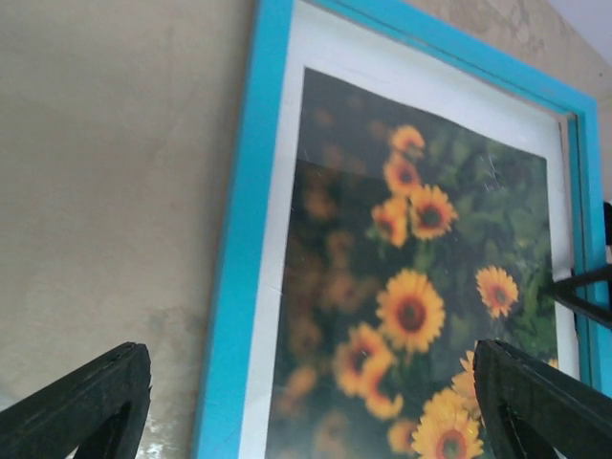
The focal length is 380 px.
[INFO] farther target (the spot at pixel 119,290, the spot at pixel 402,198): the spot at pixel 402,198
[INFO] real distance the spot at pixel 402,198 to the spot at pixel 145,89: 18 centimeters
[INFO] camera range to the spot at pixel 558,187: 35 centimeters
